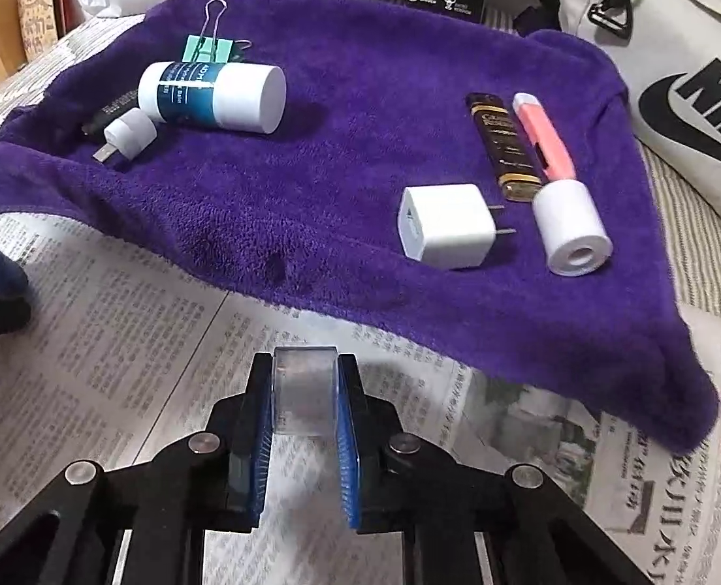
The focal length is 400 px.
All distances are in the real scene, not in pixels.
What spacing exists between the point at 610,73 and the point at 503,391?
0.694 feet

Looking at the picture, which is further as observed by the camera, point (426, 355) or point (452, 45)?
point (452, 45)

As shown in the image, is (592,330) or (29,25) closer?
(592,330)

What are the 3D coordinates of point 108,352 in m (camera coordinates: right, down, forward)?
(-0.099, 0.026, 0.136)

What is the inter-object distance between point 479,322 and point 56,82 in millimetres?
264

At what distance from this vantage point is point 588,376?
0.407ft

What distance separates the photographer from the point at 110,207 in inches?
5.53

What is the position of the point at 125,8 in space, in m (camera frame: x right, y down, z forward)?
(-0.239, -0.301, 0.291)

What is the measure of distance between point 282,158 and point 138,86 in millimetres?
135

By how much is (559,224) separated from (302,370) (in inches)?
4.44

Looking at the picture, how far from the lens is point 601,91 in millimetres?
197

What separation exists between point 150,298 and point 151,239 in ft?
0.081

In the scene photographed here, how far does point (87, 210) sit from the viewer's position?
5.89 inches

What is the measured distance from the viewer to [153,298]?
0.150 meters

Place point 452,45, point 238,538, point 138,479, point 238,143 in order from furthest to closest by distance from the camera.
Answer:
1. point 452,45
2. point 238,143
3. point 238,538
4. point 138,479

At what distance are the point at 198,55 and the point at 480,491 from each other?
0.281 metres

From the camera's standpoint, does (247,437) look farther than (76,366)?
No

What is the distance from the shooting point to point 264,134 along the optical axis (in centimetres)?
19.4

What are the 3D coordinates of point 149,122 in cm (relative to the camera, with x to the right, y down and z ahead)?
(-10.8, -8.8, 17.5)

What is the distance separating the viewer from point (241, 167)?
0.181 m

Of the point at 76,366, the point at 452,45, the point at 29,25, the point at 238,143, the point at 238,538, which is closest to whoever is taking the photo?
the point at 238,538

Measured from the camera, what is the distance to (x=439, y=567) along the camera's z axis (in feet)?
0.167

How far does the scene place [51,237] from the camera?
0.526ft
